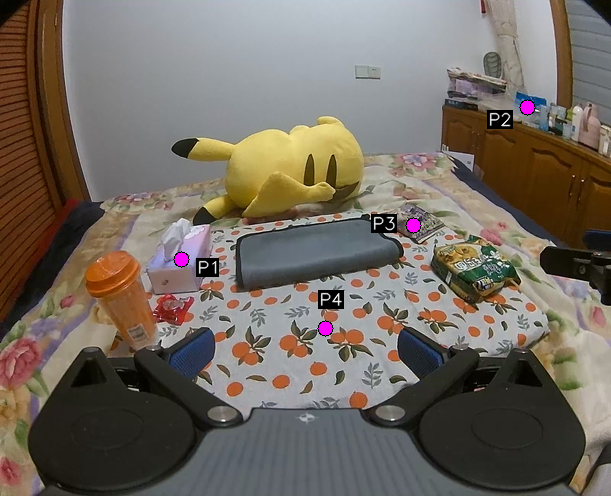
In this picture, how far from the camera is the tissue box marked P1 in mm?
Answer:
Around 448 mm.
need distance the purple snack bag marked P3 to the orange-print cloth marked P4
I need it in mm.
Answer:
Best guess: 328 mm.
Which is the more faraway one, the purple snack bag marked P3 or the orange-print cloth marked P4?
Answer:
Farther: the purple snack bag
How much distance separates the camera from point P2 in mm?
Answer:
That's 1146 mm.
